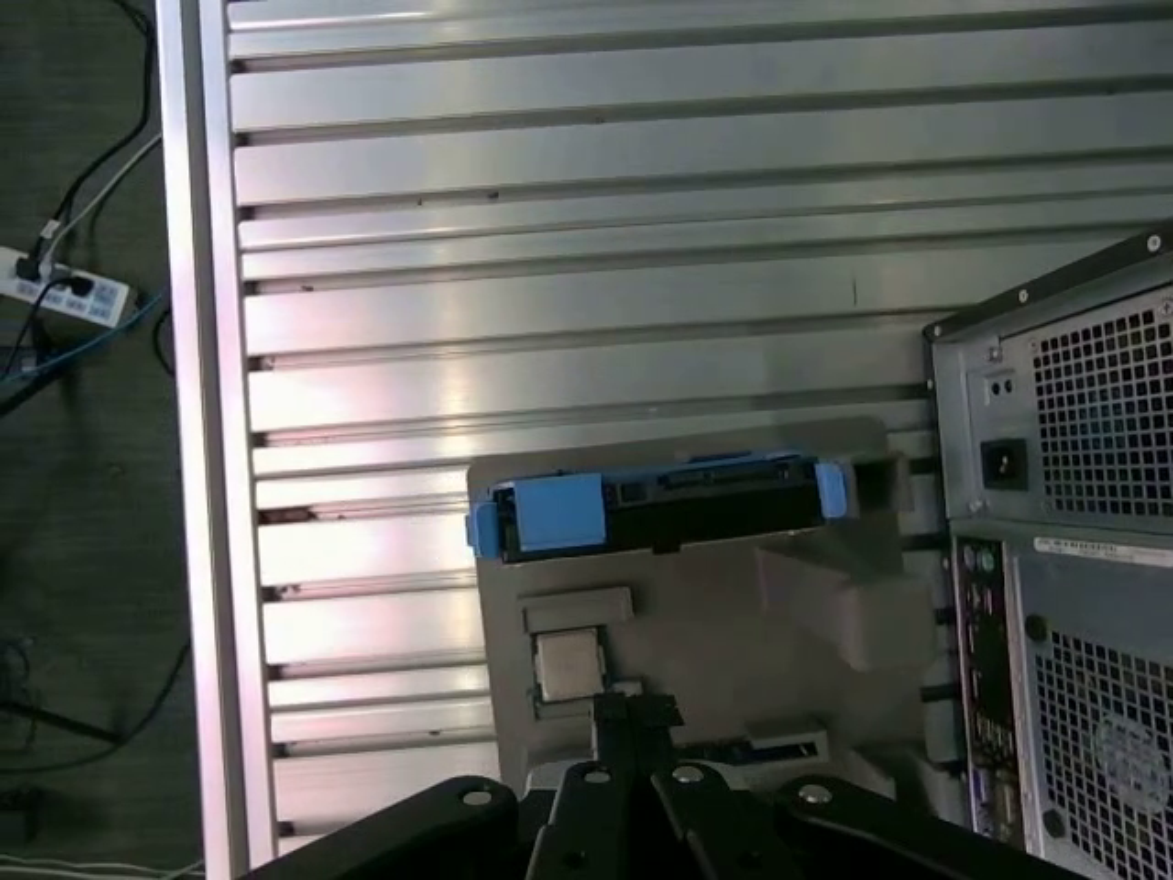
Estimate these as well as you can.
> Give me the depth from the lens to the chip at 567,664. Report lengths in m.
Around 0.357 meters.
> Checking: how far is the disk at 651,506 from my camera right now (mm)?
I'd estimate 223 millimeters.
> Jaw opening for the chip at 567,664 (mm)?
The chip at 567,664: about 32 millimeters.
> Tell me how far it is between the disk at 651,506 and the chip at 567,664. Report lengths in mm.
roughly 163 millimeters
